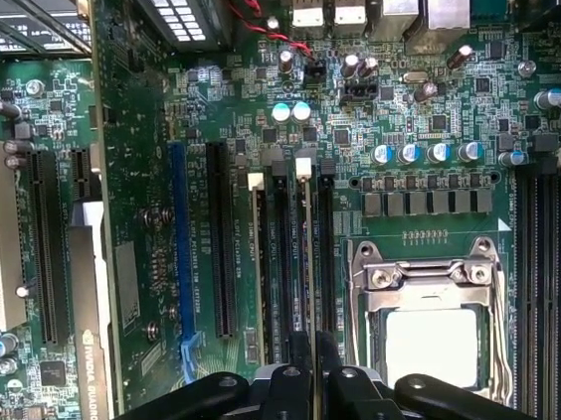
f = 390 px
Check whether the distance from the camera to point column 187, row 400 is below 38mm. Answer yes or no. No.
How far back from the lens is point column 91, row 25 in mm? 111
Please report the distance between the lens and point column 130, row 342. Answer in mm. 124
Can you tell how far point column 444, row 243 is from the camera in mm? 184
Judge whether point column 438, row 358 lies more than 95mm away from the camera. Answer yes or no. Yes.
How far into the scene is point column 416, row 146, counting from the camera in mm? 177
Say how far point column 236, row 105 is from point column 130, row 342. Answer in mm. 112
What depth does the camera see point column 236, row 105 at in mm? 183
